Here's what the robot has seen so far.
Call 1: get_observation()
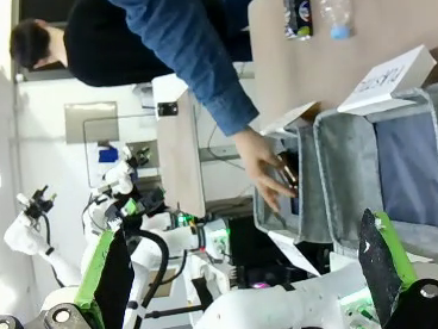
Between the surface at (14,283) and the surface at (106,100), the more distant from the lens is the surface at (106,100).
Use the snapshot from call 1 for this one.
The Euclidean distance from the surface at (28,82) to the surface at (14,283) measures 8.4 feet.
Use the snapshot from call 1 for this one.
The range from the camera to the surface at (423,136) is 1.9 feet.
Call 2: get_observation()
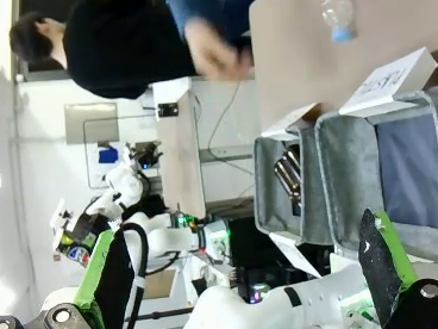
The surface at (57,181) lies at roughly 17.1 feet from the camera.
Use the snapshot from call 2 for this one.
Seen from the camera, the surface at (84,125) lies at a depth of 17.3 feet.
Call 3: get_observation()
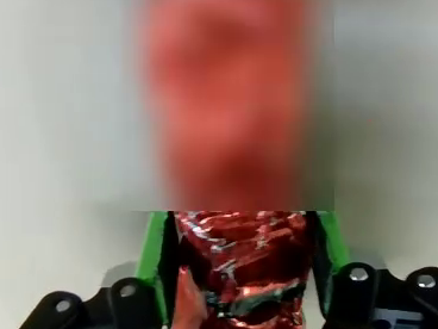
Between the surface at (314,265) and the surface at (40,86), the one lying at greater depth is the surface at (40,86).
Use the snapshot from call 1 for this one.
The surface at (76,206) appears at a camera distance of 17.2 feet.
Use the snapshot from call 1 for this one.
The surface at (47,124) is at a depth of 17.1 feet.
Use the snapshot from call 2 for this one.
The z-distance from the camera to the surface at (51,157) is 17.1 feet.
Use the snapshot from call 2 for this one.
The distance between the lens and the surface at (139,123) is 17.8 feet.
